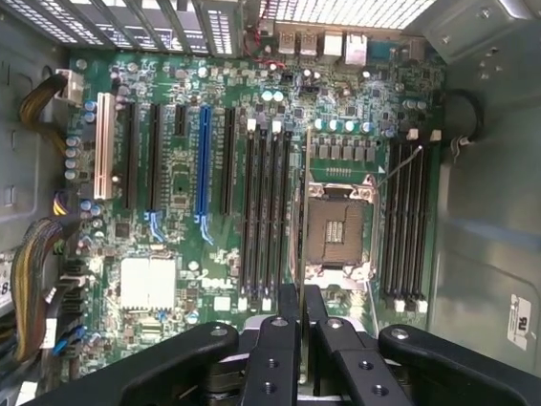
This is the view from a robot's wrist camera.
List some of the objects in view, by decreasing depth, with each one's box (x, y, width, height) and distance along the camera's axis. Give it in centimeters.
blue cable: [52, 326, 34, 30]; 31.2 cm
green motherboard: [66, 43, 378, 331]; 31.2 cm
multicolored cable bundle: [53, 192, 16, 24]; 27.7 cm
multicolored cable bundle: [19, 74, 49, 80]; 24.2 cm

